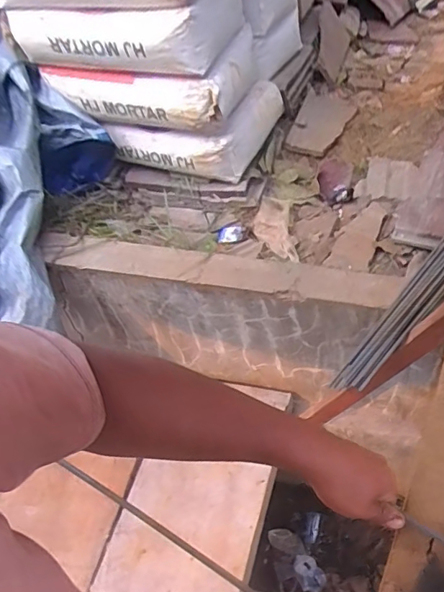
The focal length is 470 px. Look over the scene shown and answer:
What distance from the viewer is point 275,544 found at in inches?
68.92

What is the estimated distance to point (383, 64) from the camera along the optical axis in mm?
1936

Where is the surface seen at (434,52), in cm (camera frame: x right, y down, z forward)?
(79.0, -84.3, 191.8)

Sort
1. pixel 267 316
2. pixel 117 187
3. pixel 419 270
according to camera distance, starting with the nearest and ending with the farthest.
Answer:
pixel 419 270, pixel 267 316, pixel 117 187

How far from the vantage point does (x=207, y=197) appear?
1580 millimetres

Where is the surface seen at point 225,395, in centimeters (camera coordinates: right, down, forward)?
(0.4, 9.1, 42.2)

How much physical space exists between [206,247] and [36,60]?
55.8 cm

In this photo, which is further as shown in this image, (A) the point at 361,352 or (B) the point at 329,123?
(B) the point at 329,123

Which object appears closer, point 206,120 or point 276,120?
point 206,120

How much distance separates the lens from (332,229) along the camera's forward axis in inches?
55.87

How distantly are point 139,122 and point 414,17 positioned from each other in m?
1.23

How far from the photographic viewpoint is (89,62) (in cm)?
143.6

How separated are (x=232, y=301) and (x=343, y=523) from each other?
104.1 centimetres

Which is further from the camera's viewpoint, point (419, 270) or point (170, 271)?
point (170, 271)

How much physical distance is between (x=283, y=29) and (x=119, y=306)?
994mm

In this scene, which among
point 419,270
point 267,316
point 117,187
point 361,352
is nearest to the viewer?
point 361,352

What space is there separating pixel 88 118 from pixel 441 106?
1.07 meters

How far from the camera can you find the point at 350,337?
127.2cm

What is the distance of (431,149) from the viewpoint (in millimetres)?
1515

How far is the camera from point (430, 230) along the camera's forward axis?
127.4cm

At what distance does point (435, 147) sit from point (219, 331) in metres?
0.86

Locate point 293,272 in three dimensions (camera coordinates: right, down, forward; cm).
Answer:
(19.6, -4.6, 129.8)

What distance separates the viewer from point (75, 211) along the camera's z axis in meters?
1.59
